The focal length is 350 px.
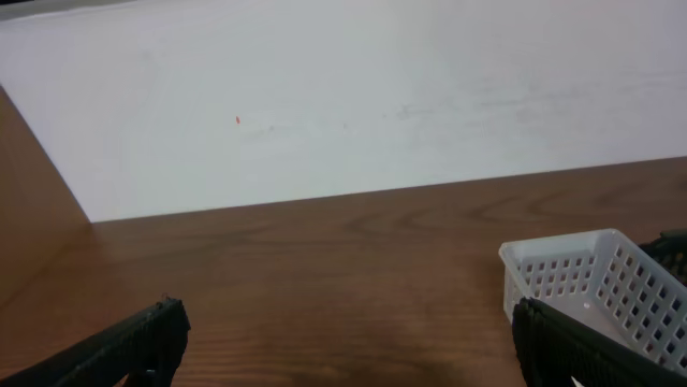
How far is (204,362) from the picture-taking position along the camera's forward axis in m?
0.392

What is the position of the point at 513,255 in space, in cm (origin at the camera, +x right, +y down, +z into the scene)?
(17.5, 6.4, 36.6)

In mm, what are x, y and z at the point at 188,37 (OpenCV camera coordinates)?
(-239, -236, 521)

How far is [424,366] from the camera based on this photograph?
358 mm

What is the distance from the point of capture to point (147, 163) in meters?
0.626

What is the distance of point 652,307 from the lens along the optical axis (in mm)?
321

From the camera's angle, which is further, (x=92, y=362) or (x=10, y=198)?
(x=10, y=198)

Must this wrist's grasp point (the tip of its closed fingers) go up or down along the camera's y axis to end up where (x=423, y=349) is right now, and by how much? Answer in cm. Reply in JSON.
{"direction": "down", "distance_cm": 13.3}

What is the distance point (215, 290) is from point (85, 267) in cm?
25.9

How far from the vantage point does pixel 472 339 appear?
377 millimetres

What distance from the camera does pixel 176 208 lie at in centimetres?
67.6

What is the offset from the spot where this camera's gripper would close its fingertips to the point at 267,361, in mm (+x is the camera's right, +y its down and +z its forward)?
(-87, 151, 288)

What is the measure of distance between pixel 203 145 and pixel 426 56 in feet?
1.313

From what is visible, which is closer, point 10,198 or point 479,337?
point 479,337

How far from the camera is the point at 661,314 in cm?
30.8

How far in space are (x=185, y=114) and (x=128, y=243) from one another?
0.251m

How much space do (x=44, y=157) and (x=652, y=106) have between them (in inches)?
40.58

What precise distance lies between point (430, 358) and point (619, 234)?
0.229 metres

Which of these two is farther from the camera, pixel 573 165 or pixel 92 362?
pixel 573 165

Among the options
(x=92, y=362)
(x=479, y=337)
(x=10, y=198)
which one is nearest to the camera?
(x=92, y=362)

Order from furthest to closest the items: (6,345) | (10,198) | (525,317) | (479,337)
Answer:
(10,198) → (6,345) → (479,337) → (525,317)

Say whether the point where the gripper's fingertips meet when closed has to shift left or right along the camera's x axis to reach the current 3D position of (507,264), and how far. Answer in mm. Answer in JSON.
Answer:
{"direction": "right", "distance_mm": 161}

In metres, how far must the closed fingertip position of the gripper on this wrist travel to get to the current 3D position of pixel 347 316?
0.346

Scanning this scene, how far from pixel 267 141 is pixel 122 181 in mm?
291

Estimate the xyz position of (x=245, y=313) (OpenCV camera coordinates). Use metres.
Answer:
(-0.131, 0.153, 0.447)

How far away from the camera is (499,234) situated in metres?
0.511

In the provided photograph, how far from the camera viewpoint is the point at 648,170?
0.599 meters
